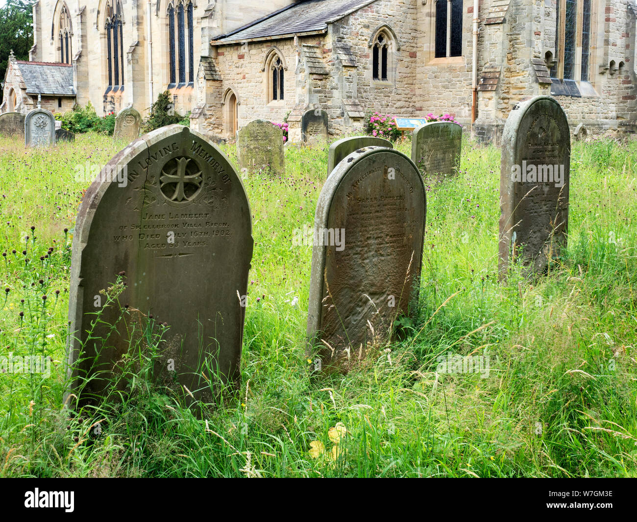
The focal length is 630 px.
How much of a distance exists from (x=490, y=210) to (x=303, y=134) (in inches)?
399

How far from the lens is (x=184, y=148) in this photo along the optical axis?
3516 mm

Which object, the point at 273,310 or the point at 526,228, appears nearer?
the point at 273,310

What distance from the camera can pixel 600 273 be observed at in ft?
18.4

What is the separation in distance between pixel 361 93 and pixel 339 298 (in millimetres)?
17118

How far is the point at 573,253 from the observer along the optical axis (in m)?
6.14

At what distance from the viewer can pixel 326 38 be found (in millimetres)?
19531

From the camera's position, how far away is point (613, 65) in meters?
22.5

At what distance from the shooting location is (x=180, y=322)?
12.1 ft

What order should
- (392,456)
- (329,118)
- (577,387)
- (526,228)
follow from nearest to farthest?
(392,456) < (577,387) < (526,228) < (329,118)

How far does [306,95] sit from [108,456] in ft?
58.0

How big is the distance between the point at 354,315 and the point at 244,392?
100cm

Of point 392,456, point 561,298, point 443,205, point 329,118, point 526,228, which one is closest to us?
point 392,456

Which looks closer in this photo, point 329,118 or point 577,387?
point 577,387

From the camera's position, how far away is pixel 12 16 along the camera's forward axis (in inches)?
1838

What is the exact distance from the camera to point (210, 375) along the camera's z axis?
12.5 feet

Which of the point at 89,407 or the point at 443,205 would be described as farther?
the point at 443,205

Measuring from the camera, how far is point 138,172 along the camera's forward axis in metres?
3.36

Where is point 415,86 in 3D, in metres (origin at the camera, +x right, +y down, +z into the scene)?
(3.37, -6.09, 22.00)

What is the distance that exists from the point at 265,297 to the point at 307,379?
1407 mm

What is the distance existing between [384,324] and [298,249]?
2.56 m

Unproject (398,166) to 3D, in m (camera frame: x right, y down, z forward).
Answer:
(0.59, -0.69, 4.65)

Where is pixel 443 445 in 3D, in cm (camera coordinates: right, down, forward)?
(61, 90, 308)
